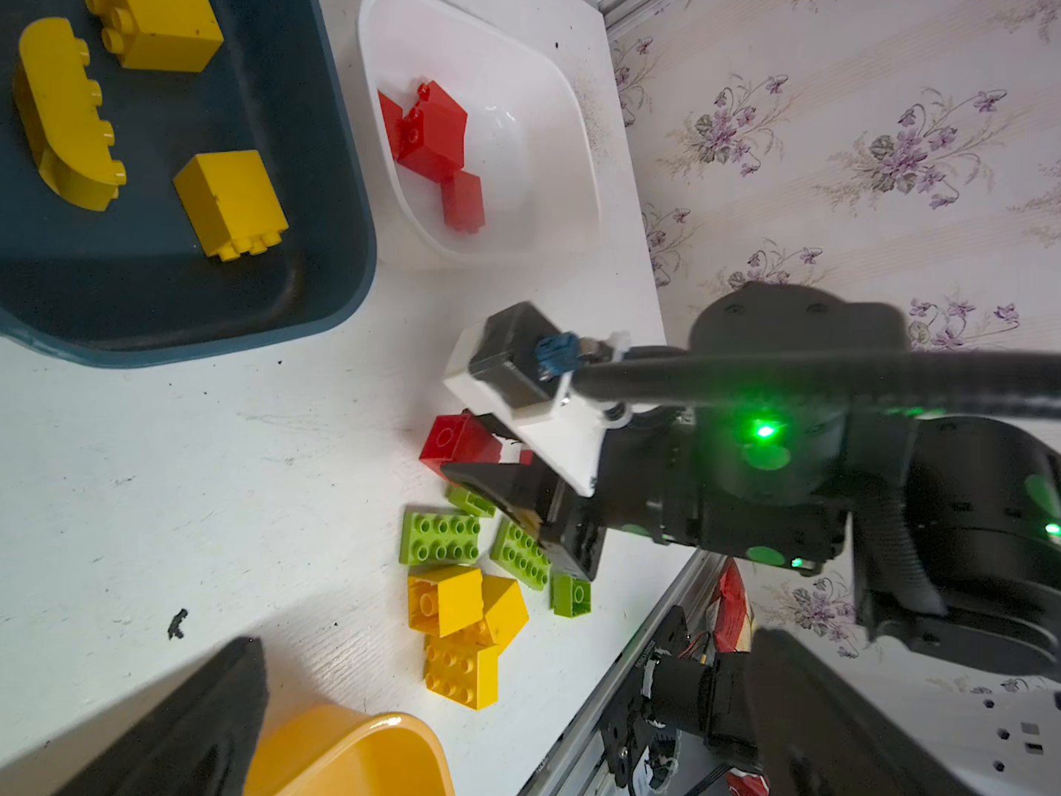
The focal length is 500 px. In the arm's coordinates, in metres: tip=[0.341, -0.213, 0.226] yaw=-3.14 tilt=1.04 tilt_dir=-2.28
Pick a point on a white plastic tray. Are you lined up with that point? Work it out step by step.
White plastic tray: pixel (420, 41)
Where the gripper would land if lowered straight down: (177, 570)
Gap right in the image ≈ 0.092 m
Gap up in the image ≈ 0.327 m
Image right, in the arm's axes = (cos(yaw), sin(yaw)) = (cos(-3.14), sin(-3.14)) = (-1.000, -0.002)
Image up, in the arm's axes = (-sin(yaw), cos(yaw)) = (0.002, -1.000)
Move = gap right * image right + gap up * image up = 0.092 * (-1.000, -0.002) + 0.327 * (0.002, -1.000) = (-0.091, -0.327) m
Target = tip + move = (0.341, -0.213) + (-0.091, -0.327) = (0.250, -0.540) m
Length of the move = sqrt((-0.091)^2 + (-0.327)^2) = 0.339 m
Lined up (within 0.02 m)? 0.339 >= 0.02, so no
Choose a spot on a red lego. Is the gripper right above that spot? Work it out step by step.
Red lego: pixel (464, 213)
Where the gripper would land if lowered straight down: (177, 570)
Gap right in the image ≈ 0.160 m
Gap up in the image ≈ 0.241 m
Image right, in the arm's axes = (cos(yaw), sin(yaw)) = (cos(-3.14), sin(-3.14)) = (-1.000, -0.002)
Image up, in the arm's axes = (-sin(yaw), cos(yaw)) = (0.002, -1.000)
Move = gap right * image right + gap up * image up = 0.160 * (-1.000, -0.002) + 0.241 * (0.002, -1.000) = (-0.160, -0.241) m
Target = tip + move = (0.341, -0.213) + (-0.160, -0.241) = (0.181, -0.454) m
Length of the move = sqrt((-0.160)^2 + (-0.241)^2) = 0.289 m
Lined up (within 0.02 m)? 0.289 >= 0.02, so no
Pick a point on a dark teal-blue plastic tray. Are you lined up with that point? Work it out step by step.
Dark teal-blue plastic tray: pixel (104, 287)
Where the gripper would land if lowered straight down: (177, 570)
Gap right in the image ≈ -0.047 m
Gap up in the image ≈ 0.118 m
Image right, in the arm's axes = (cos(yaw), sin(yaw)) = (cos(-3.14), sin(-3.14)) = (-1.000, -0.002)
Image up, in the arm's axes = (-sin(yaw), cos(yaw)) = (0.002, -1.000)
Move = gap right * image right + gap up * image up = -0.047 * (-1.000, -0.002) + 0.118 * (0.002, -1.000) = (0.047, -0.118) m
Target = tip + move = (0.341, -0.213) + (0.047, -0.118) = (0.388, -0.331) m
Length of the move = sqrt(0.047^2 + (-0.118)^2) = 0.127 m
Lined up (within 0.02 m)? 0.127 >= 0.02, so no
